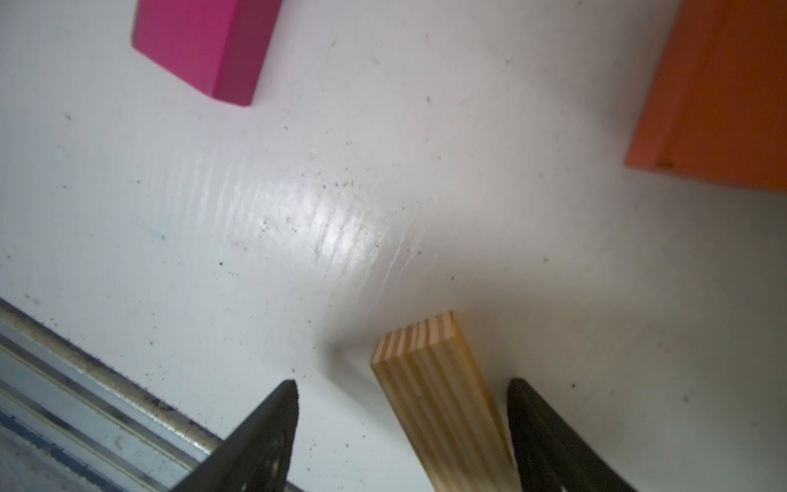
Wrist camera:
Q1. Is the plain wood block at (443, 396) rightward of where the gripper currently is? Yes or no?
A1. yes

